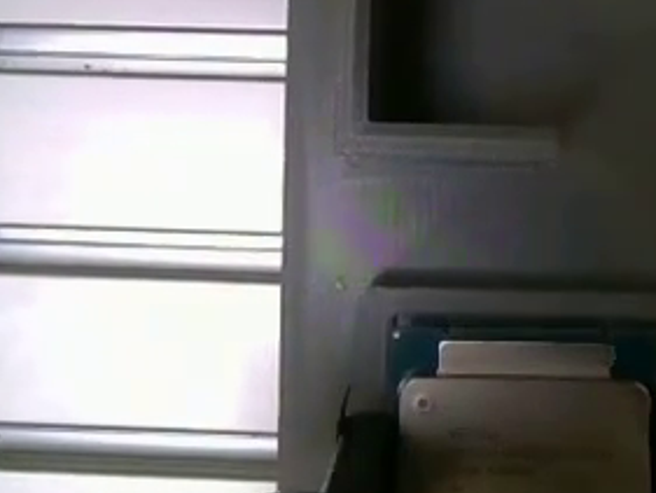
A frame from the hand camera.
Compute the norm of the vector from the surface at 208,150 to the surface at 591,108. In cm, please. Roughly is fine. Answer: 7 centimeters
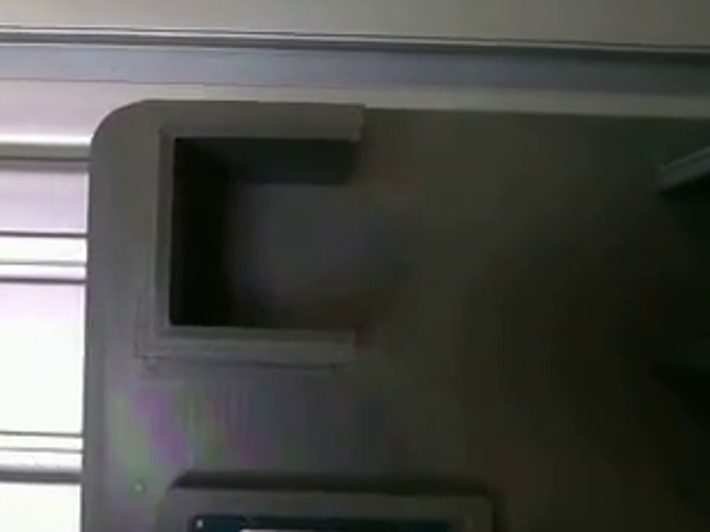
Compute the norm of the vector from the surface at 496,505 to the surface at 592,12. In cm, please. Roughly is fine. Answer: 10 centimeters
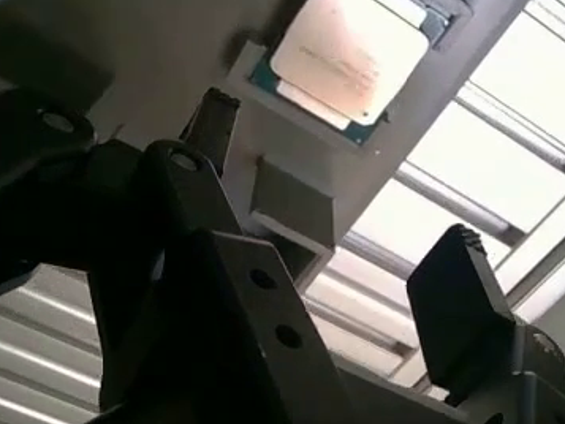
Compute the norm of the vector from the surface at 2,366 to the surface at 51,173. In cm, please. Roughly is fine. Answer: 26 centimeters
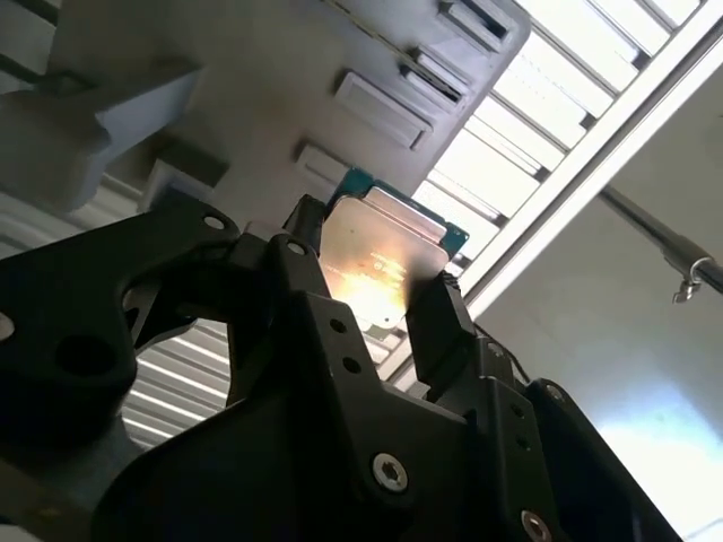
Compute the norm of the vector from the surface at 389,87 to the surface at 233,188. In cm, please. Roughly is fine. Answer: 11 centimeters
